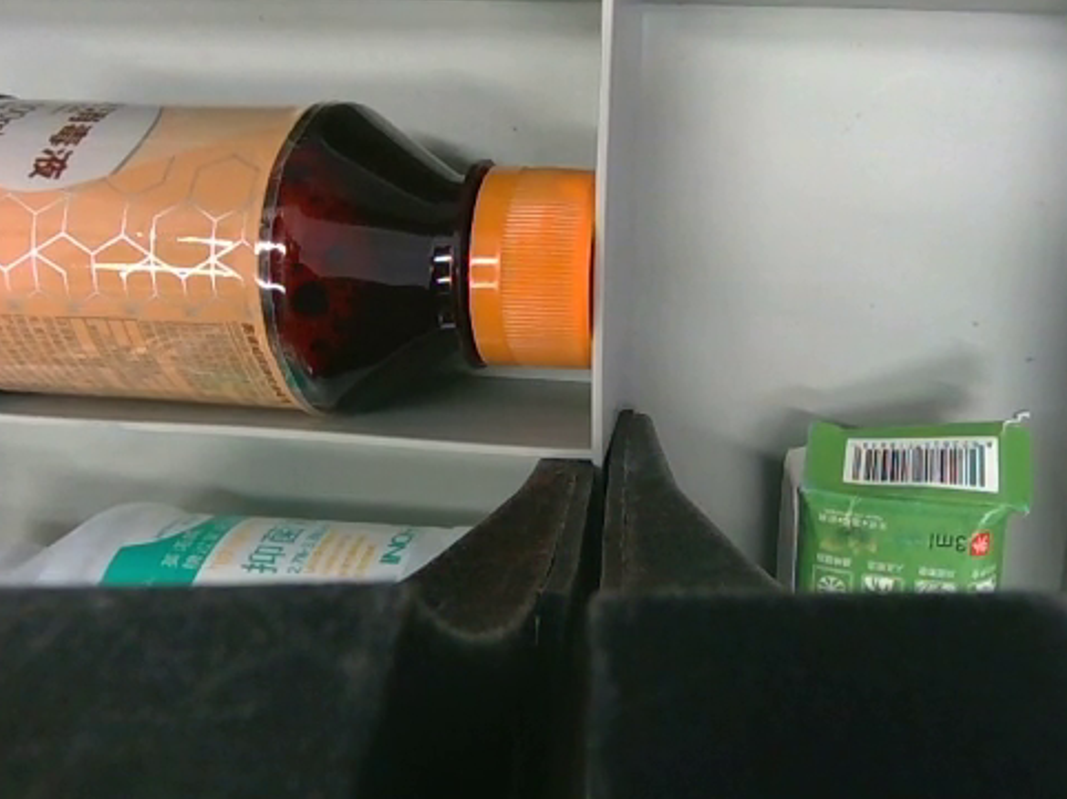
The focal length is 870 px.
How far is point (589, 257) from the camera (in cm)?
11.3
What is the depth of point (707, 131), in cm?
14.4
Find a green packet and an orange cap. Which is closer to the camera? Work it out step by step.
Green packet: at (893, 510), depth ~ 13.3 cm
Orange cap: at (534, 215), depth ~ 11.2 cm
Compare the depths: 11.2 < 13.3
Answer: orange cap
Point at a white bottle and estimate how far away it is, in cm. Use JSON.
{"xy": [131, 543], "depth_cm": 13.4}
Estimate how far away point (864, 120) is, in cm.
14.2
